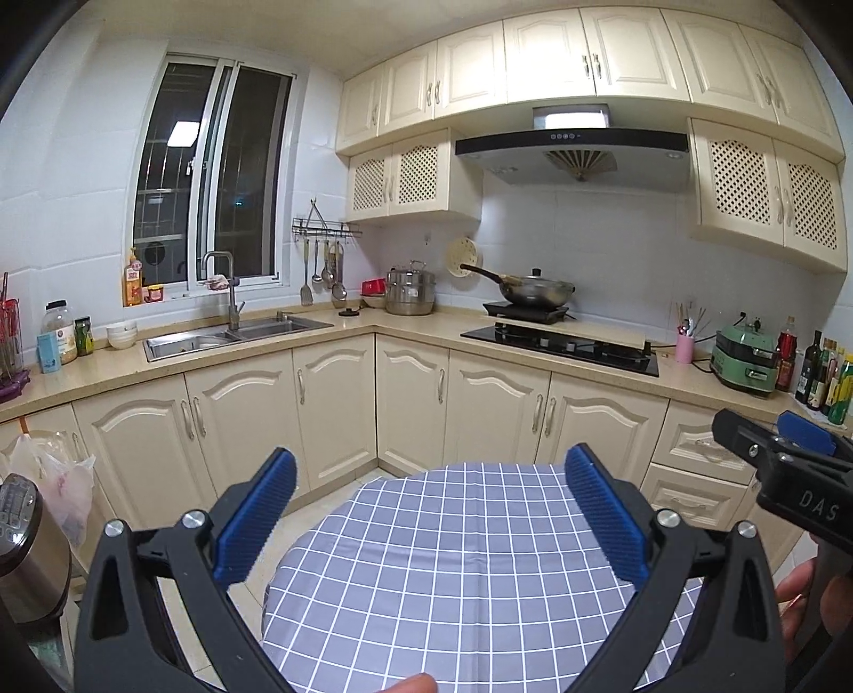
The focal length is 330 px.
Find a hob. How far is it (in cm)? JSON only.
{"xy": [524, 312], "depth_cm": 120.6}
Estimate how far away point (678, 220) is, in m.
1.045
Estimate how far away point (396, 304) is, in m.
1.782
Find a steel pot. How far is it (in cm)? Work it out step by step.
Position in the image: (409, 293)
Edge pixels: (386, 289), (435, 289)
Size in pixels = 435 − 386 = 49 px
True size ≈ 27.2 cm
Depth = focal length × true size / size in pixels = 330 × 27.2 / 49 = 183.2 cm
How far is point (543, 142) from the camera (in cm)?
92.7
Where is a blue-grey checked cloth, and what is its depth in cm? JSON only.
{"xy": [453, 575], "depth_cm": 34.2}
